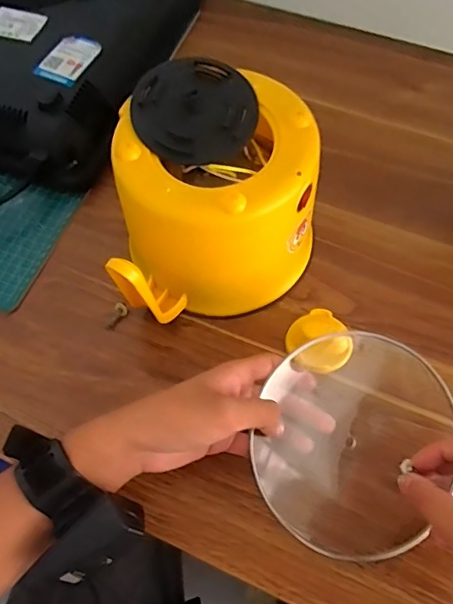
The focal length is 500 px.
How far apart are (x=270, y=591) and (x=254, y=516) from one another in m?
0.052

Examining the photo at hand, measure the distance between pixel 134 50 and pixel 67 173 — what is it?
0.163 m

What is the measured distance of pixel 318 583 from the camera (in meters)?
0.340

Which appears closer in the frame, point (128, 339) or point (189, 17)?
point (128, 339)

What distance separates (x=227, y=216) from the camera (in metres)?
0.356

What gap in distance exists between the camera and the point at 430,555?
0.344 meters

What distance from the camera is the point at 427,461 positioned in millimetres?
329

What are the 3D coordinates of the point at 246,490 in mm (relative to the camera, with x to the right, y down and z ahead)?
(15, 144, 371)

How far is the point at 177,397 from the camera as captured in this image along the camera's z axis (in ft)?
1.085

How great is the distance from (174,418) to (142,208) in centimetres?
16.5

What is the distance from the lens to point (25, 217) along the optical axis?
0.506 m

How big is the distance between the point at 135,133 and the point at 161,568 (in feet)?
1.412

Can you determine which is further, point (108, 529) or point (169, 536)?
point (169, 536)

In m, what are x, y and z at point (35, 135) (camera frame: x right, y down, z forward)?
(-0.183, -0.156, 0.500)

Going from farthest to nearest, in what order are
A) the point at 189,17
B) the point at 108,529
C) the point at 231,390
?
the point at 189,17
the point at 231,390
the point at 108,529

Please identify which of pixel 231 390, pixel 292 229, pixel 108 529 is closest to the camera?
pixel 108 529

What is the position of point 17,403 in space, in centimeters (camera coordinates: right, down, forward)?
(-17.3, 8.5, 40.8)

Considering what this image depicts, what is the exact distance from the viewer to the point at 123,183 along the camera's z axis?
15.32 inches

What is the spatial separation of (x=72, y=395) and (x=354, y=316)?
9.96 inches

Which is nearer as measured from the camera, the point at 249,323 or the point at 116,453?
the point at 116,453

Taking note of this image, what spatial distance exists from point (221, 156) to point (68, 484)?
260mm

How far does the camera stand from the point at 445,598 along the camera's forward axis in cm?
33.3

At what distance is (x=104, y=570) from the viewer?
0.465 m
